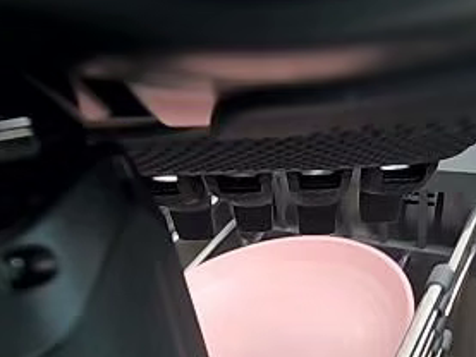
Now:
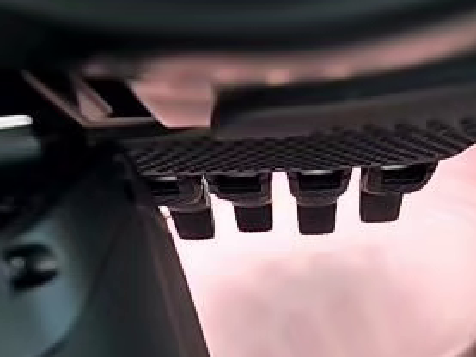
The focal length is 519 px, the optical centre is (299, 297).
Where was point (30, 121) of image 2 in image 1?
on the gripper
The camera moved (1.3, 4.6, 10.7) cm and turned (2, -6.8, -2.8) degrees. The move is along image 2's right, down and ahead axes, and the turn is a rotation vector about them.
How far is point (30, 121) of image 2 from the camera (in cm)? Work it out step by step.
In image 1: it moves with the camera, so can't triangulate
Estimated depth ≈ 5.0 cm
